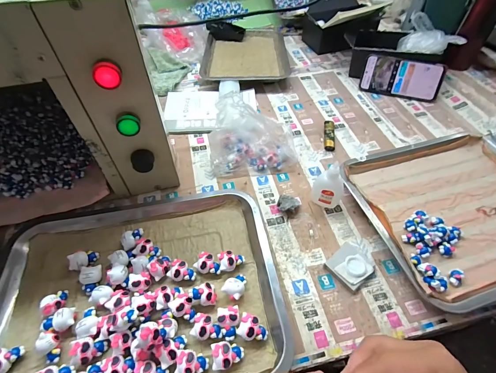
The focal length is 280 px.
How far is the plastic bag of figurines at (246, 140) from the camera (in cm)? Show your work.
Edge pixels: (208, 136), (291, 136)
Real size across the line of sight ≈ 14.7 cm
Size in the image = 291 - 208 = 83 px
Distance from the camera = focal length · real size / size in the image = 280 · 14.7 / 83 = 49.6 cm
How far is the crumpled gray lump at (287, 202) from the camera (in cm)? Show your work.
Edge pixels: (277, 203), (301, 203)
Real size across the line of sight ≈ 3.8 cm
Size in the image = 301 - 277 = 24 px
Distance from the camera = focal length · real size / size in the image = 280 · 3.8 / 24 = 44.3 cm
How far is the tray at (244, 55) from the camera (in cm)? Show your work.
Edge pixels: (200, 63), (289, 63)
Real size across the line of sight ≈ 24.3 cm
Size in the image = 289 - 200 = 89 px
Distance from the camera = focal length · real size / size in the image = 280 · 24.3 / 89 = 76.4 cm
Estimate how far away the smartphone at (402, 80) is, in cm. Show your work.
Edge pixels: (362, 71), (441, 83)
Real size across the line of sight ≈ 18.3 cm
Size in the image = √((441 - 362)² + (83 - 71)²) = 80 px
Distance from the camera = focal length · real size / size in the image = 280 · 18.3 / 80 = 64.0 cm
